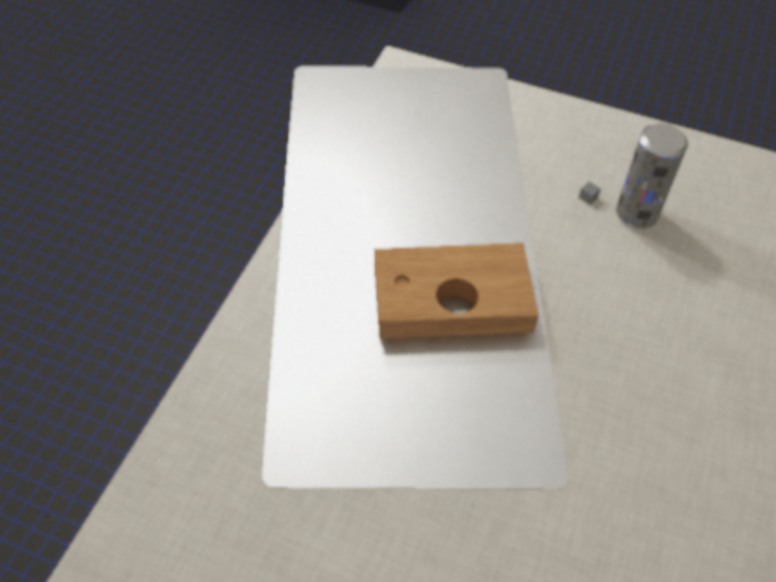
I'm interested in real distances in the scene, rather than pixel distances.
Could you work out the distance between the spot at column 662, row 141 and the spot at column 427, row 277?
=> 30cm
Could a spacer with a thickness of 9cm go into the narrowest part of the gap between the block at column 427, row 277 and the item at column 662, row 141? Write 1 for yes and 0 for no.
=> 1
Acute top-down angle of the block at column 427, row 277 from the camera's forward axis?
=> 84°
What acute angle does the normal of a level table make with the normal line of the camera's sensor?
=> 36°
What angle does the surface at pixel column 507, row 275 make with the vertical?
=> 90°
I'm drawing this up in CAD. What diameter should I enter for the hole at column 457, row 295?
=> 5cm
